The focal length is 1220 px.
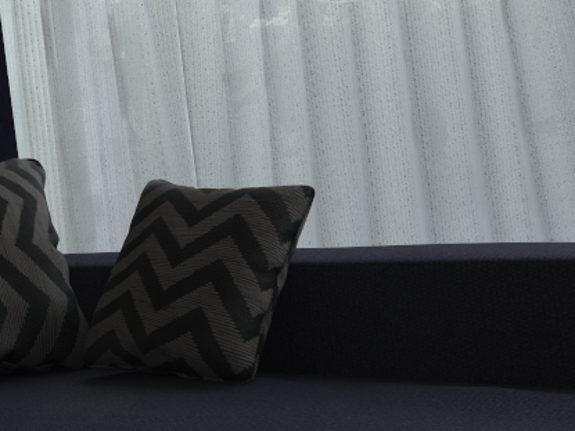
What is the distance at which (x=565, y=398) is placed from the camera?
1920mm

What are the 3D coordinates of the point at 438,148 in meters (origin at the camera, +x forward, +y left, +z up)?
(2.84, -0.34, 0.15)

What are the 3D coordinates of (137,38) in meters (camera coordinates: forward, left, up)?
(3.28, 0.40, 0.48)

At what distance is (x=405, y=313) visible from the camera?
2.22m

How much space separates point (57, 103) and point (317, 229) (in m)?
0.88

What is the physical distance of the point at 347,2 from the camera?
9.55 ft

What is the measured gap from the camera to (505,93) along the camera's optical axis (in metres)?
2.78

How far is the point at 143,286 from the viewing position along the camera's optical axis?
2.32 meters

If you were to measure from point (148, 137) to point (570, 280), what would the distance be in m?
1.52

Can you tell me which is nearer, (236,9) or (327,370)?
(327,370)

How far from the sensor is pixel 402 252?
2258 millimetres

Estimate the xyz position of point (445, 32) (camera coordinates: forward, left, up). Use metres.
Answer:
(2.83, -0.36, 0.42)

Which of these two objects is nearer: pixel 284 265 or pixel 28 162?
pixel 284 265

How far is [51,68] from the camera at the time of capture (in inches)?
133

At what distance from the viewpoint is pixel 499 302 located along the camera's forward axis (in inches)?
83.8

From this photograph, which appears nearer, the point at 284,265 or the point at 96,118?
the point at 284,265

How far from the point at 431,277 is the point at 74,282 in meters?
0.83

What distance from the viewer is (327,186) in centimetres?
300

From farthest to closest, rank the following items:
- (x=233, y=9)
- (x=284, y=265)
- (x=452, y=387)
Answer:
1. (x=233, y=9)
2. (x=284, y=265)
3. (x=452, y=387)

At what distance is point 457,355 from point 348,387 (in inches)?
7.9

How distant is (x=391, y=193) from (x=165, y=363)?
0.89 meters

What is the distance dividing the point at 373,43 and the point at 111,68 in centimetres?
82

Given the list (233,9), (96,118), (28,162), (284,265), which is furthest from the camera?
(96,118)
